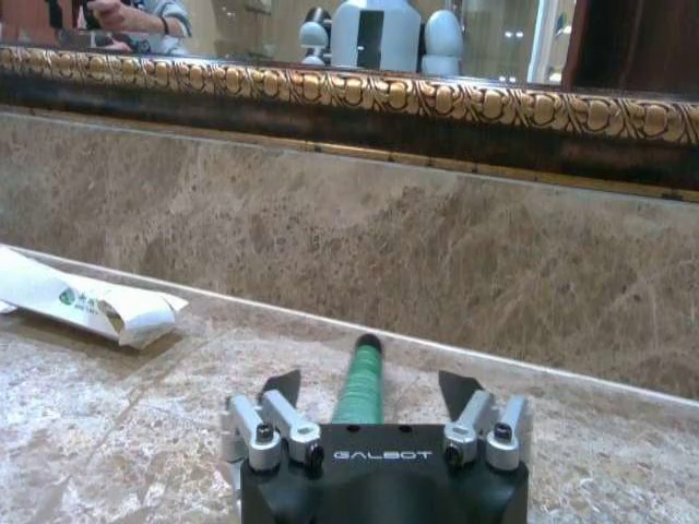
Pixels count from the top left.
Question: Please compute the straight-line distance between the backsplash at [382, 239] and the counter at [130, 437].
Answer: Around 0.225 m.

Question: Give me the depth of the backsplash at [382, 239].
Answer: Around 0.336 m.

Question: What's the camera depth reading for the counter at [130, 437]?
Answer: Around 0.194 m.

Question: Depth reading at point [415, 365]?
Answer: Around 0.301 m.

Question: Could you figure out which of point [82, 238] and point [314, 177] is farther away?
Answer: Point [82, 238].

